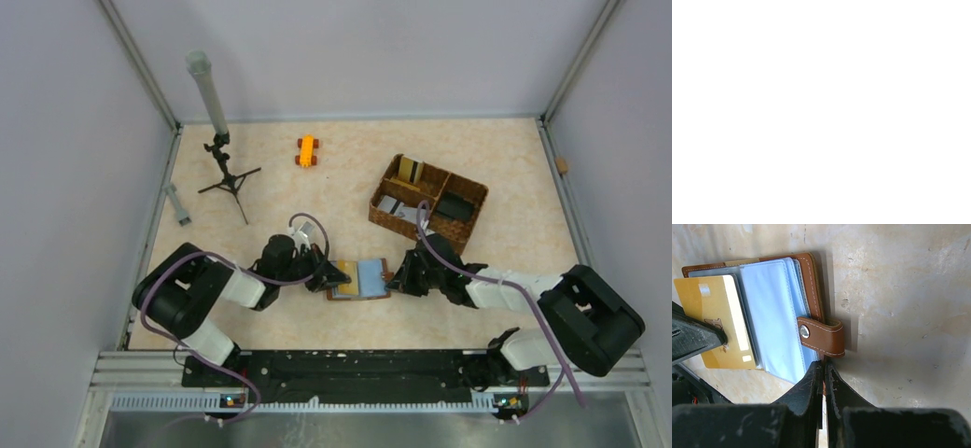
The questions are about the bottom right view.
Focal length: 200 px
Depth to the holder at <811, 280>, please.
12.0 centimeters

Distance from camera: which is greater, the gold card at <708, 317> or the spot at <840, 361>?
The gold card at <708, 317>

Camera-to-counter at <935, 317> range?
9.4 centimeters

Distance from the gold card at <708, 317> to the holder at <811, 280>?
10.9 centimeters

Which of these two is further from the camera: the spot at <962, 269>, the spot at <693, 384>?
The spot at <693, 384>

